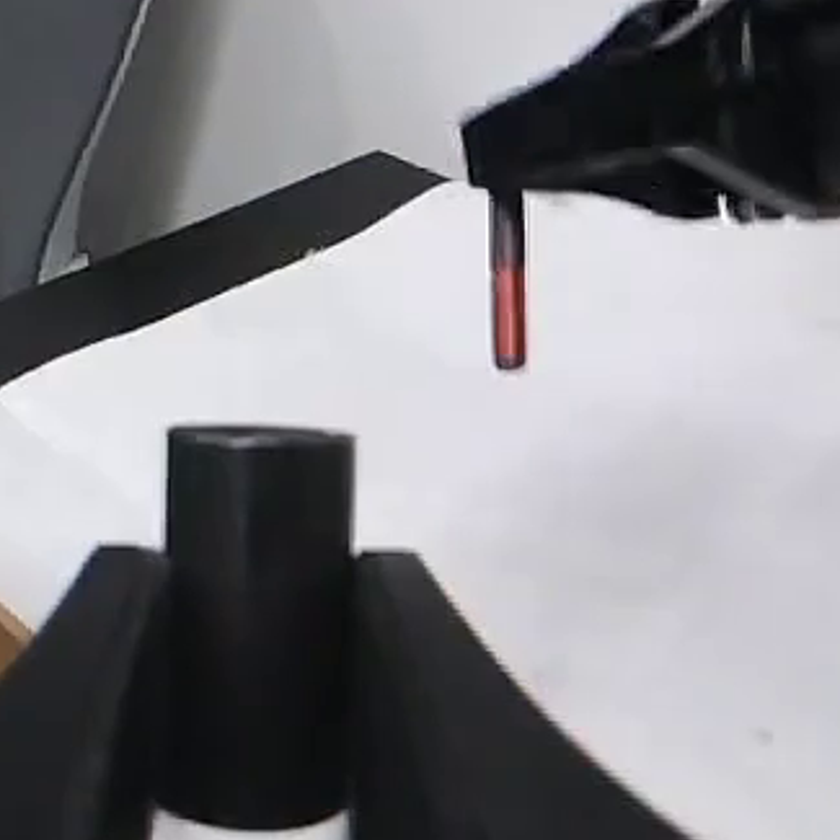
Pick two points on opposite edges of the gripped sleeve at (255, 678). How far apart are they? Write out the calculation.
Physical size ≈ 3.4 cm
Edge pixels: (251, 831), (263, 428)
Apparent size = sqrt((263 - 251)^2 + (831 - 428)^2) = 403 px
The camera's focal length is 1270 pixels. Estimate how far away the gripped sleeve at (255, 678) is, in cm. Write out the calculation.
Distance from the camera = focal length * physical size / apparent size = 1270 * 3.4 / 403 = 10.7 cm
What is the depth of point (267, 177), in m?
0.95
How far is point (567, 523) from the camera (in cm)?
52.7
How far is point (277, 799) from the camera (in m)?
0.11
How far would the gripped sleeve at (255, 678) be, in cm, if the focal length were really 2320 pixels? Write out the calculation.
Distance from the camera = focal length * physical size / apparent size = 2320 * 3.4 / 403 = 19.6 cm
